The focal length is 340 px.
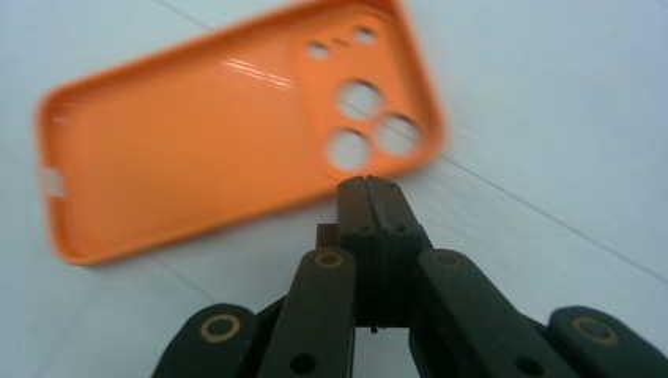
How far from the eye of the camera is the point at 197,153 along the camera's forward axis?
0.453 feet

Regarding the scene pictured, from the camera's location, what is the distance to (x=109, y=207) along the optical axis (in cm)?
13.9

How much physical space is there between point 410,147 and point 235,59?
3.19 inches

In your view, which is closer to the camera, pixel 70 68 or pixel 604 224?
pixel 604 224

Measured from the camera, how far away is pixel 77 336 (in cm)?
13.4

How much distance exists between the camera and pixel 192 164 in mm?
138

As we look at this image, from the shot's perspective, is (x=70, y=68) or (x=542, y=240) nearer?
(x=542, y=240)

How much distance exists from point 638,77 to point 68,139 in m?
0.23

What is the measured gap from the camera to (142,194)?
0.14m

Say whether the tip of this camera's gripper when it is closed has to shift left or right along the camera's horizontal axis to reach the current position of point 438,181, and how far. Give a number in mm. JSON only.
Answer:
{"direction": "right", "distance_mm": 31}

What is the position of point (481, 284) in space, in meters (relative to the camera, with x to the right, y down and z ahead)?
(0.028, 0.018, 0.065)

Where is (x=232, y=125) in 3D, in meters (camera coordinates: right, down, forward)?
(-0.041, -0.026, 0.138)

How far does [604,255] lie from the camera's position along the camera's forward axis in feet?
0.39

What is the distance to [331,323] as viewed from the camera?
0.06 meters

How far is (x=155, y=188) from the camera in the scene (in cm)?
13.8

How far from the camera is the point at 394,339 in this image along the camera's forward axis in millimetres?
121

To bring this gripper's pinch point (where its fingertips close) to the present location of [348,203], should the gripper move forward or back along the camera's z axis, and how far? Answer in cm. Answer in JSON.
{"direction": "back", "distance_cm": 2.2}

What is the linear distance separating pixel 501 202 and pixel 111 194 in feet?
0.50

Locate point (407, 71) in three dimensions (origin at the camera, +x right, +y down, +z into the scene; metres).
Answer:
(0.030, -0.047, 0.135)

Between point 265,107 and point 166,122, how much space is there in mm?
42

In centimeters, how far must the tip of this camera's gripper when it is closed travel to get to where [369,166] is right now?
2.6

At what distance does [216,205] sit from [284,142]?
36mm

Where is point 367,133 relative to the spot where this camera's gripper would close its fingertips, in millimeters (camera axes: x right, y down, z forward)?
(5, -30, 21)

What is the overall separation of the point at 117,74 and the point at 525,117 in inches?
6.59

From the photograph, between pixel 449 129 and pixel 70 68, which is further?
pixel 70 68
